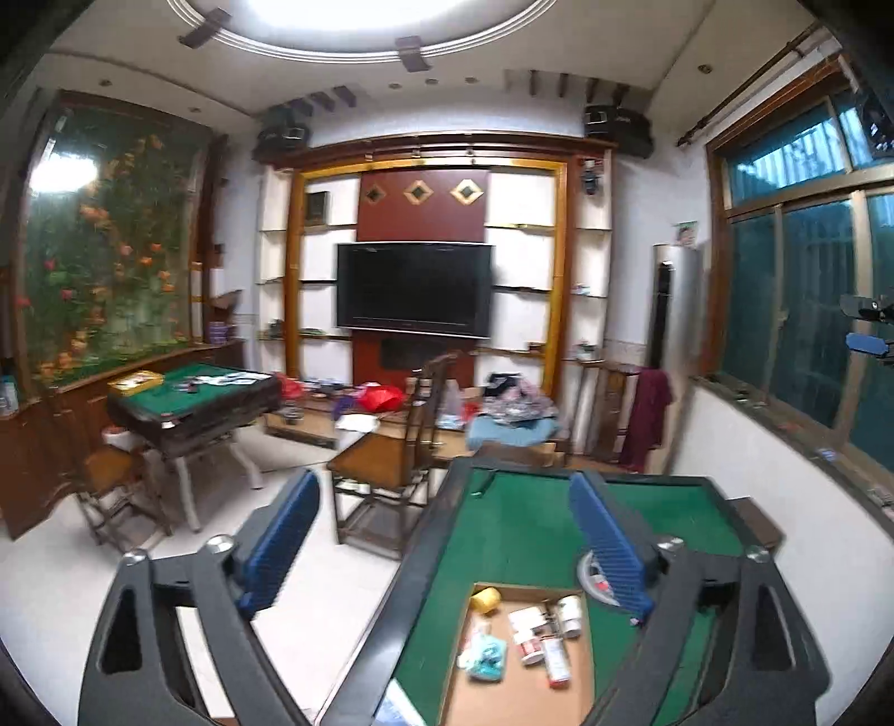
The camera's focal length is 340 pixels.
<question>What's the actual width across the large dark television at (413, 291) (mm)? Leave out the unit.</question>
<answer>683</answer>
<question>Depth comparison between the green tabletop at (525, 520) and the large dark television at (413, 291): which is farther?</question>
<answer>large dark television</answer>
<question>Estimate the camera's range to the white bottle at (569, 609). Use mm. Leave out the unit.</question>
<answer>479</answer>
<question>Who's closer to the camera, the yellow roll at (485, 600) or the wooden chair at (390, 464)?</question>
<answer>yellow roll</answer>
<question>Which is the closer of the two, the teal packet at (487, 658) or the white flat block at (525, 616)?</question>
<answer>teal packet</answer>
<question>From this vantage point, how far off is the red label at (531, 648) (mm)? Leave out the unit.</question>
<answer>402</answer>
